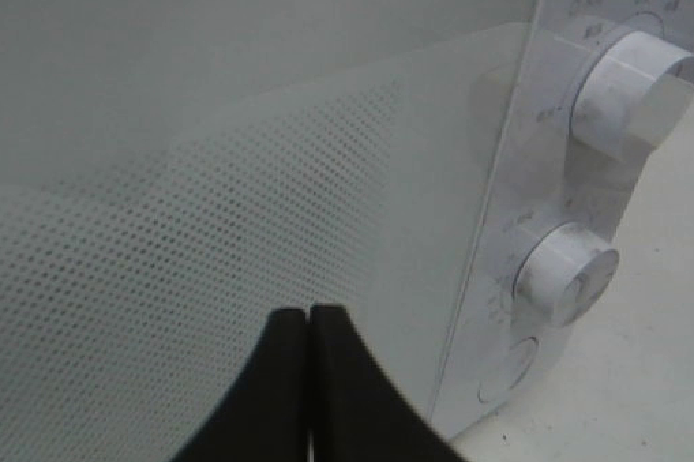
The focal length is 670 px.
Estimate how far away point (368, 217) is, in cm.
17.4
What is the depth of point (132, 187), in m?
0.12
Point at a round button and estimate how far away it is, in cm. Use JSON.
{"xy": [567, 271], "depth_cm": 23.2}
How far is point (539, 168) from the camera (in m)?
0.21
